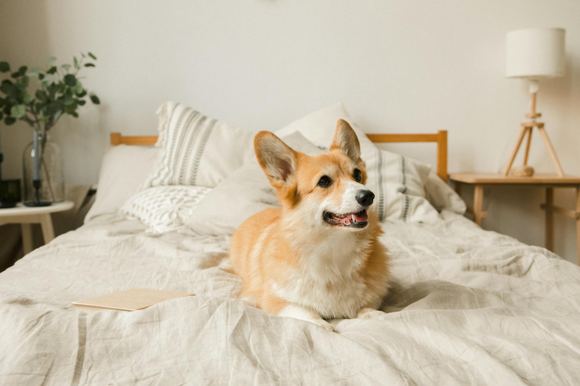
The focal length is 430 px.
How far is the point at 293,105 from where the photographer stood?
297 cm

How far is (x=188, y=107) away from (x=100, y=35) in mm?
928

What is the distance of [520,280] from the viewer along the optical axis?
120 centimetres

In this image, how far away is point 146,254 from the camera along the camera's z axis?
165cm

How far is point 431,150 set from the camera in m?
2.95

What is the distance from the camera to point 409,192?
87.4 inches

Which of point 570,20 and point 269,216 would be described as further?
point 570,20

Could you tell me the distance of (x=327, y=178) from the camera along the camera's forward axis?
110 centimetres

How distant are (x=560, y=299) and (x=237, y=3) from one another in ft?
8.57

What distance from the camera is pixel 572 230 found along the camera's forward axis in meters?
2.92

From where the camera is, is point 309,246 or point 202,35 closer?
point 309,246

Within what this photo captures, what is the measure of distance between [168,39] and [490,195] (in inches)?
95.8

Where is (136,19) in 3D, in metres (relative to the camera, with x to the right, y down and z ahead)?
(-1.04, -1.18, 2.95)

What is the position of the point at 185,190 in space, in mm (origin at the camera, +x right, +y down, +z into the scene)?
(-548, -13, 2271)

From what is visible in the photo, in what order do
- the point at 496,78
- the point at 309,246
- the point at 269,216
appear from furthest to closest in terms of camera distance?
the point at 496,78 → the point at 269,216 → the point at 309,246

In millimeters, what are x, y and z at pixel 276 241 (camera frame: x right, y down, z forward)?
(-35, 128, 1149)

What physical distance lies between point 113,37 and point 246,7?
939 millimetres

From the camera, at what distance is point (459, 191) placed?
2.91m

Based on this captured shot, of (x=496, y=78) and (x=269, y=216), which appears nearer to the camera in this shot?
(x=269, y=216)

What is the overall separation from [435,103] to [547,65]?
2.22 ft

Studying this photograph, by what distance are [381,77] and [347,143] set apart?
1.84 metres

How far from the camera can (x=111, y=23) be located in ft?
9.70

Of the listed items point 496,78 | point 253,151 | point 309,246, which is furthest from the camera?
point 496,78
